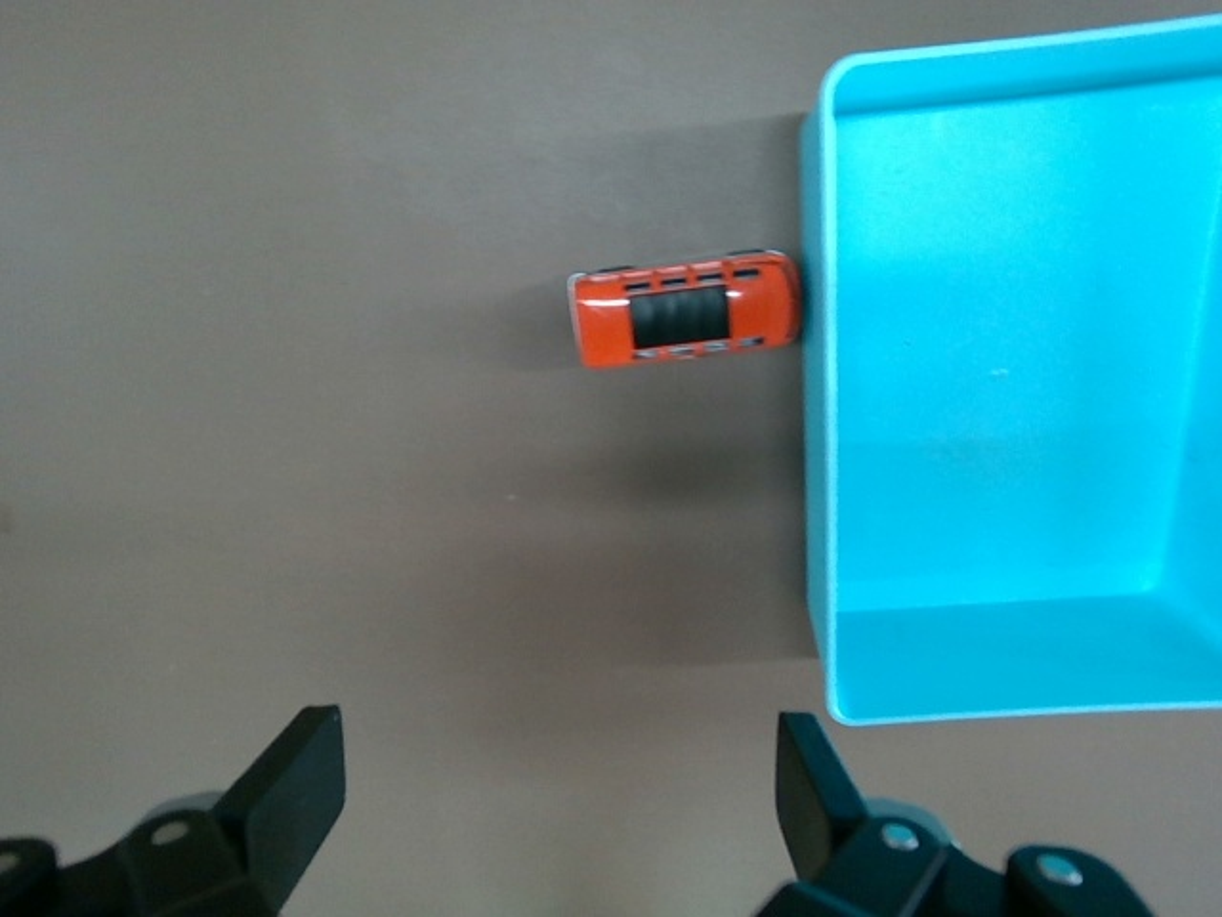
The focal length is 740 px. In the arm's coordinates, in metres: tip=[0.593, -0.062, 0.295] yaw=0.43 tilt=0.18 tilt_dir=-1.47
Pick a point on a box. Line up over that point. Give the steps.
Box: at (993, 383)
Where the gripper would land: (622, 420)
Error right in the image ≈ 0.218 m
Error up in the image ≈ 0.023 m
Image right, in the arm's axes = (cos(yaw), sin(yaw)) = (cos(0.43), sin(0.43)) = (0.909, 0.417)
Image up, in the arm's axes = (-sin(yaw), cos(yaw)) = (-0.417, 0.909)
Move = error right · image right + error up · image up = 0.218 · (0.909, 0.417) + 0.023 · (-0.417, 0.909) = (0.189, 0.112) m
Goal = tip + move = (0.593, -0.062) + (0.189, 0.112) = (0.782, 0.050) m
Distance to move = √(0.189² + 0.112²) = 0.220 m
Already lined up (within 0.02 m)? 0.220 ≥ 0.02, so no
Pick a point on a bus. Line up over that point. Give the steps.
Bus: at (686, 316)
Where the gripper would land: (622, 420)
Error right in the image ≈ 0.035 m
Error up in the image ≈ 0.069 m
Image right, in the arm's axes = (cos(yaw), sin(yaw)) = (cos(0.43), sin(0.43)) = (0.909, 0.417)
Image up, in the arm's axes = (-sin(yaw), cos(yaw)) = (-0.417, 0.909)
Move = error right · image right + error up · image up = 0.035 · (0.909, 0.417) + 0.069 · (-0.417, 0.909) = (0.003, 0.077) m
Goal = tip + move = (0.593, -0.062) + (0.003, 0.077) = (0.596, 0.015) m
Distance to move = √(0.003² + 0.077²) = 0.077 m
Already lined up (within 0.02 m)? 0.077 ≥ 0.02, so no
